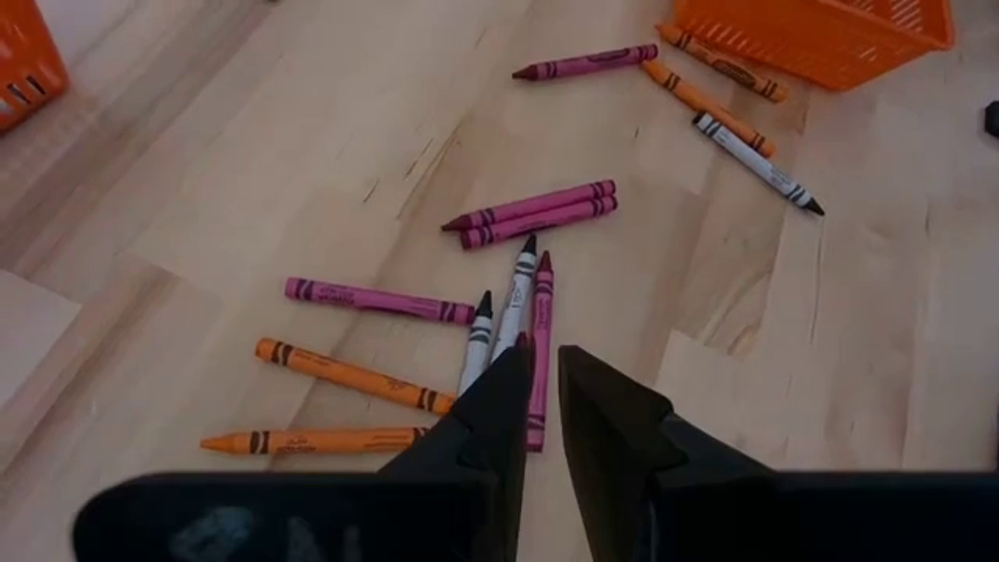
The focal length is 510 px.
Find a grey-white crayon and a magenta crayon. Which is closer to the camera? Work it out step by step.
Grey-white crayon: pixel (778, 180), depth ~ 28.6 cm
Magenta crayon: pixel (303, 289), depth ~ 21.1 cm
Compare the depths: 21.1 < 28.6
Answer: magenta crayon
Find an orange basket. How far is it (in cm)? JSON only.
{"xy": [837, 41], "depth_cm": 28.5}
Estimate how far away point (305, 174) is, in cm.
23.2
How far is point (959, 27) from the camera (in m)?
0.377
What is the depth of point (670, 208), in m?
0.270
